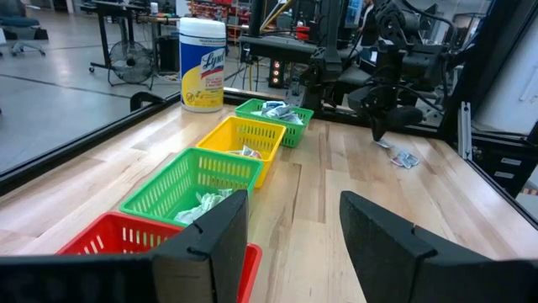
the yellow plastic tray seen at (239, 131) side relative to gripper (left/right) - left
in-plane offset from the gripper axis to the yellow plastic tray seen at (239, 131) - 0.073 m left, 0.086 m down
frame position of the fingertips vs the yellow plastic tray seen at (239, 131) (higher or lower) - lower
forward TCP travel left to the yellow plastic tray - 0.423 m
